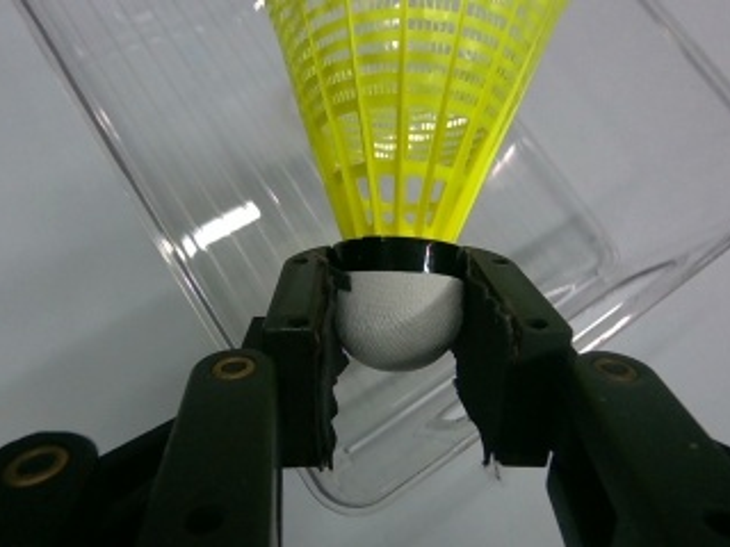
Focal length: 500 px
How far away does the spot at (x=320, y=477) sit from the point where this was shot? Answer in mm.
171
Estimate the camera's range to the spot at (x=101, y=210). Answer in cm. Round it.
18
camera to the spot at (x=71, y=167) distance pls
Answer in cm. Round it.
18
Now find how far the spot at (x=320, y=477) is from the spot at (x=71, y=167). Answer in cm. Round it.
15
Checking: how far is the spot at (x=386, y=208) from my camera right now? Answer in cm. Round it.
10
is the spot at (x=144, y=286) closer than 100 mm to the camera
No.
